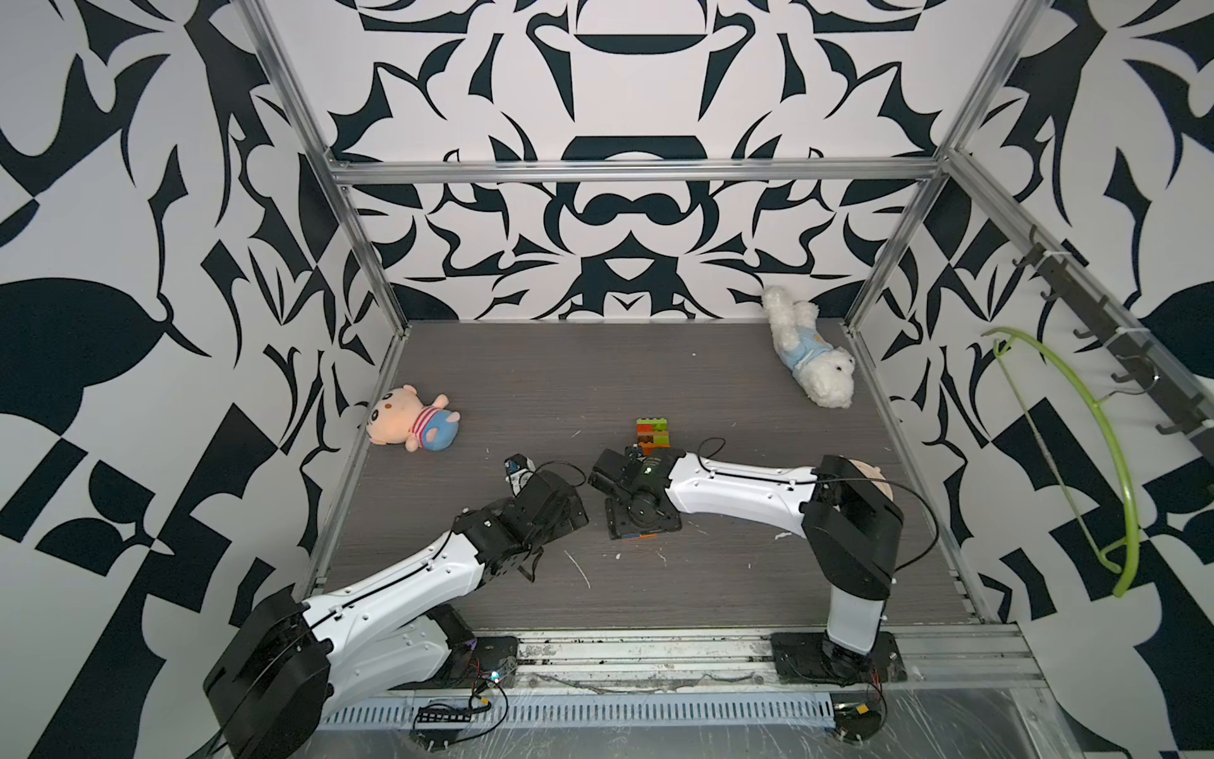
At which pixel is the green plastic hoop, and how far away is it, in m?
(999, 346), 0.804 m
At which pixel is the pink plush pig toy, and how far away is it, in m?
(396, 415), 0.949 m
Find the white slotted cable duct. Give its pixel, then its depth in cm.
(769, 707), 72.2 cm
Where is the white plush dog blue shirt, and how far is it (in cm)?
(824, 369), 102.0 cm
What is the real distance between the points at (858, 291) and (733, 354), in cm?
36.1
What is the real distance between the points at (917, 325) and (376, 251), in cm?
122.0
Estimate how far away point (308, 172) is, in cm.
91.6
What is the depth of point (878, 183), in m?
0.981
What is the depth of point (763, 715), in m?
0.715
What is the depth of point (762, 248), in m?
1.130
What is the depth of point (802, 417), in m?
1.065
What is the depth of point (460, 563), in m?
0.541
